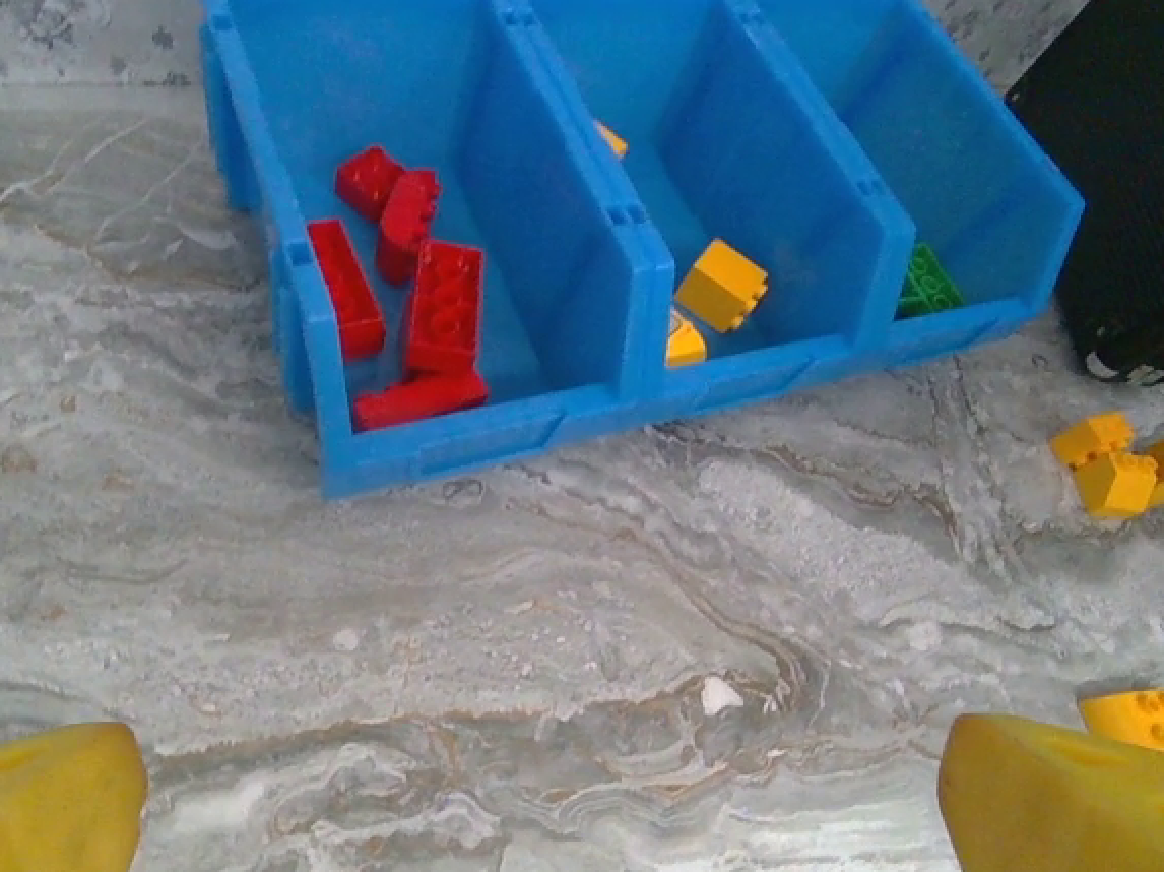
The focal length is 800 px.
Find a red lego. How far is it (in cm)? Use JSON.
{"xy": [360, 320], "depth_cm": 38.7}
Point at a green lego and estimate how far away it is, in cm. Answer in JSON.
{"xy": [929, 291], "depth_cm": 52.8}
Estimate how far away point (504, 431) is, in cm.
36.5
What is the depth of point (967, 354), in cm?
54.8
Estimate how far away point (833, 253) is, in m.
0.437
